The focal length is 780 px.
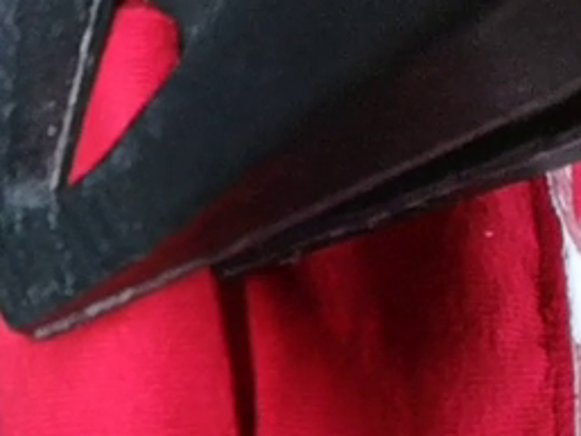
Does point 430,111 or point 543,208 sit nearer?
point 430,111

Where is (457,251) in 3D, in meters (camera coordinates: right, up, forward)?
(0.021, -0.004, 0.095)

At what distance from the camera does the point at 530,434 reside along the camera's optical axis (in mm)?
92

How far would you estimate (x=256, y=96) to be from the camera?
1.79 inches

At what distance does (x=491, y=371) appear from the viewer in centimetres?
9.2

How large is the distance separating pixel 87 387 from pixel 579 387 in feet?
0.20

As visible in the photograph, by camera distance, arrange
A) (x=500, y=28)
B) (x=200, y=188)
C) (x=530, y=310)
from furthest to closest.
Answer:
1. (x=530, y=310)
2. (x=200, y=188)
3. (x=500, y=28)

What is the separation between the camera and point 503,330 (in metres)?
0.09

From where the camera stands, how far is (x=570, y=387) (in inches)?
3.68

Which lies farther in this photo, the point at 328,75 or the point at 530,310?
the point at 530,310

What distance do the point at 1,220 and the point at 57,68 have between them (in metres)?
0.02

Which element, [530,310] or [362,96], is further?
[530,310]

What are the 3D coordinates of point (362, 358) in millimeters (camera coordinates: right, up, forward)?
(9, -16, 91)

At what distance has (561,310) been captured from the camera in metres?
0.10

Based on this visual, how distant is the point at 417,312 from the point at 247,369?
2.2 cm

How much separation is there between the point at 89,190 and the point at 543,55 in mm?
42

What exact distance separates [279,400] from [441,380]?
2.0 centimetres

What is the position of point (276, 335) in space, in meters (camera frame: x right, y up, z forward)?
(-0.002, -0.014, 0.090)

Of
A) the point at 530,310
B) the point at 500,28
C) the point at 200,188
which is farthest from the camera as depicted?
the point at 530,310

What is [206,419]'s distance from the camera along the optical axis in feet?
0.26

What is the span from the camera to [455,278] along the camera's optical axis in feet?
0.31

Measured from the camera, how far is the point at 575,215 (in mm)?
114

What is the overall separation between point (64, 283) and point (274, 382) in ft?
0.09
